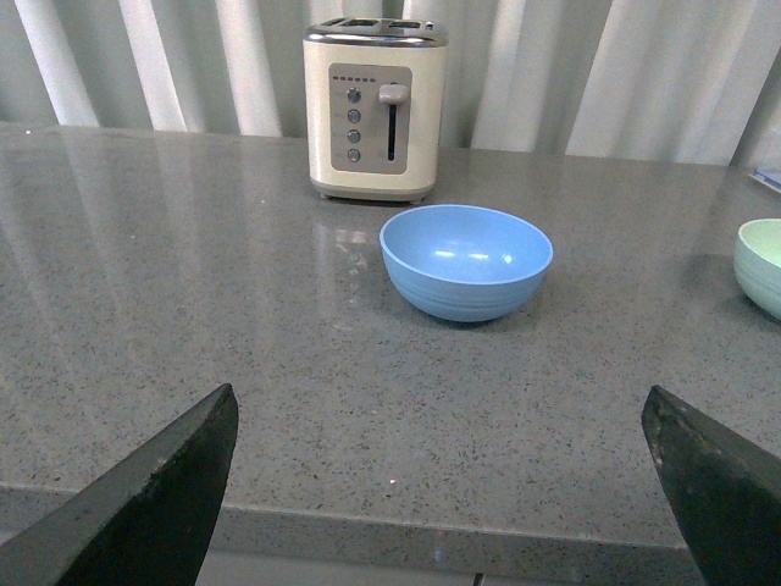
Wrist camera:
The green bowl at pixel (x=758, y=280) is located 406 millimetres from the end effector's fingertips.
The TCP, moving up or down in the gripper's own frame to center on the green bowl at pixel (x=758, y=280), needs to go 110 millimetres down.
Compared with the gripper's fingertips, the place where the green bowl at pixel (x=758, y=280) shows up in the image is higher.
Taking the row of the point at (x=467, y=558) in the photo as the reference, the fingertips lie above it.
